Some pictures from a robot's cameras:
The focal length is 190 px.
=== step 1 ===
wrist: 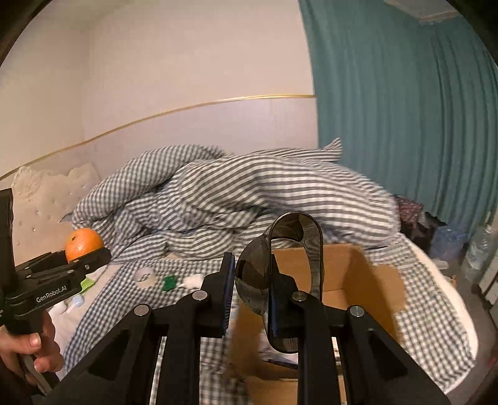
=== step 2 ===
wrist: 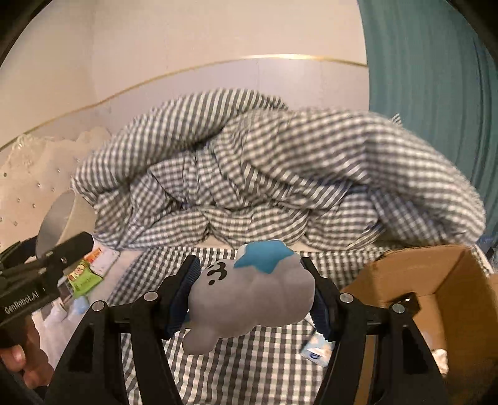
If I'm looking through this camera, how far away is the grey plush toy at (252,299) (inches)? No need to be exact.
3 inches
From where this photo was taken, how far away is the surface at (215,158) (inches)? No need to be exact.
18 inches
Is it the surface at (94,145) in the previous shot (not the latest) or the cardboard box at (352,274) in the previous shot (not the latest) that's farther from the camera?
the surface at (94,145) in the previous shot (not the latest)
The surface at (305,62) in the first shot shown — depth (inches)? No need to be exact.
41 inches
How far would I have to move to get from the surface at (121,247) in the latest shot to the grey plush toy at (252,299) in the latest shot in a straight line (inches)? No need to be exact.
23 inches
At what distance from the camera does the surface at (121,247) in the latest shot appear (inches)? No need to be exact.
19 inches
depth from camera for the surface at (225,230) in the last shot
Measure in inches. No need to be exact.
18 inches
